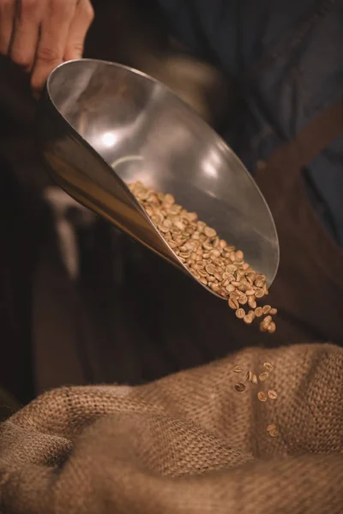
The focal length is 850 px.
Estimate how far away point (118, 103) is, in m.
0.658
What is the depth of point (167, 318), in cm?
85.6
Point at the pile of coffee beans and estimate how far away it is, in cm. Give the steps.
Location: (208, 257)
Opposite edges: (135, 183), (275, 329)
Apparent span = √((275 − 135)² + (329 − 183)²) = 202 px
Physical span ≈ 14.8 cm
Depth = focal length × physical span ÷ apparent span = 850 × 14.8 ÷ 202 = 62.3 cm
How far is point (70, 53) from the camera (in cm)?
62.1
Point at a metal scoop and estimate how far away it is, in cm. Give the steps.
Location: (149, 152)
Opposite edges: (45, 88), (278, 248)
Apparent span = √((278 − 45)² + (248 − 88)²) = 283 px
Physical span ≈ 21.7 cm
Depth = focal length × physical span ÷ apparent span = 850 × 21.7 ÷ 283 = 65.2 cm
